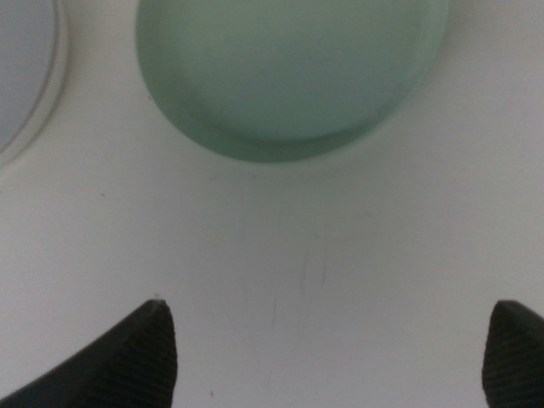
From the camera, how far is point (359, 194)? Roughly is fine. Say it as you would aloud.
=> Twenty-eight centimetres
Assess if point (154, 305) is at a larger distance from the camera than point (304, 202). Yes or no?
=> No
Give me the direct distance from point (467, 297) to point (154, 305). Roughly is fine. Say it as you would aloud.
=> Nineteen centimetres
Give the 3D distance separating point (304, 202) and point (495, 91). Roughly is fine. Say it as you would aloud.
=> Twelve centimetres
